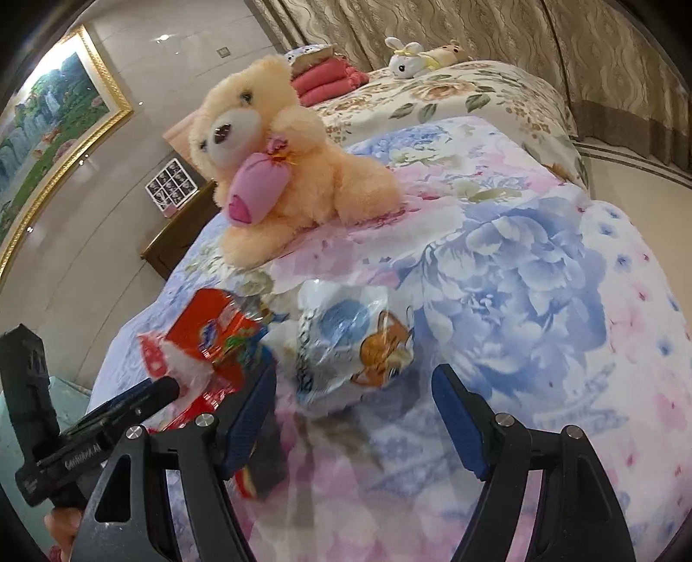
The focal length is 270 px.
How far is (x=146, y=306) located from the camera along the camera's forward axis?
1270 mm

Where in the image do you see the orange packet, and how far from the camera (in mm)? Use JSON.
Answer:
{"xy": [212, 333], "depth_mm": 165}

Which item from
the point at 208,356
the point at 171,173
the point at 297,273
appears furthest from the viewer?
the point at 171,173

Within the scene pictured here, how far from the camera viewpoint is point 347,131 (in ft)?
2.161

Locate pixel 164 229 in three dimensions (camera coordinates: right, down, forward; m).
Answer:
(-0.870, -0.314, 0.989)

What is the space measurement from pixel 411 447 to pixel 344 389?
0.144 ft

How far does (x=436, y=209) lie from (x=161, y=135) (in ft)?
5.674

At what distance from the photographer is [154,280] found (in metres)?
1.276

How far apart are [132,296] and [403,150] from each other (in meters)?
1.646

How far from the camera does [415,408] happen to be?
0.123 metres

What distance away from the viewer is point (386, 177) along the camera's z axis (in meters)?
0.211

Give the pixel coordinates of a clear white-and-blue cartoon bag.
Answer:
[355, 342]

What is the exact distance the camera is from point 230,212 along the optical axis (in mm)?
219

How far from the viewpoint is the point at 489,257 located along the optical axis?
6.00 inches

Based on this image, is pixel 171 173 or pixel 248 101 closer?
pixel 248 101

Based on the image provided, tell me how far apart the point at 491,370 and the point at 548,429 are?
4.4 centimetres

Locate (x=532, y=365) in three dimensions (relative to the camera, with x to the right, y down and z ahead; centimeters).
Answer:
(8.9, 3.4, 10.7)

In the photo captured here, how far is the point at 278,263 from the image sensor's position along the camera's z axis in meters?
0.251

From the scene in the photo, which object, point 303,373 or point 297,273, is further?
point 297,273
